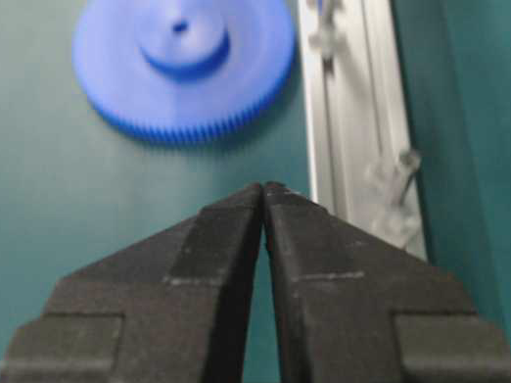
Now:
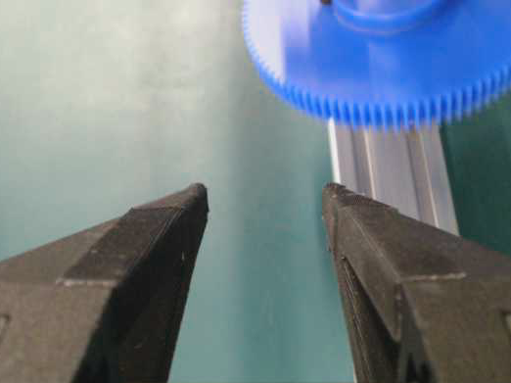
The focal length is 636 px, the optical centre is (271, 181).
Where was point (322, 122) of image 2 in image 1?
hidden
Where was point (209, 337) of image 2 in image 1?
out of view
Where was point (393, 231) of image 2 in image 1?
on the gripper
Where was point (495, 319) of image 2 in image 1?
on the gripper
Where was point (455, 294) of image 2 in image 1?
on the gripper
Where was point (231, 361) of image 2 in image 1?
out of view
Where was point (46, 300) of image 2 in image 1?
on the gripper
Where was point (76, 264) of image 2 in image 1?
on the gripper
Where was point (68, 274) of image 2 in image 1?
on the gripper
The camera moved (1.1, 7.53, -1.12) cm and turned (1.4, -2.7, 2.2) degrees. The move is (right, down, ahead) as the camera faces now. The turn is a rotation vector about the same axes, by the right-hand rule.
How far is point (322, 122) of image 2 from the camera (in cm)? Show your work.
Same point in image 1: hidden, so can't triangulate
Estimated depth ~ 38.7 cm
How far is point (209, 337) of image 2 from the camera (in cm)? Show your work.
Same point in image 1: out of view, so can't triangulate
Estimated depth ~ 33.3 cm
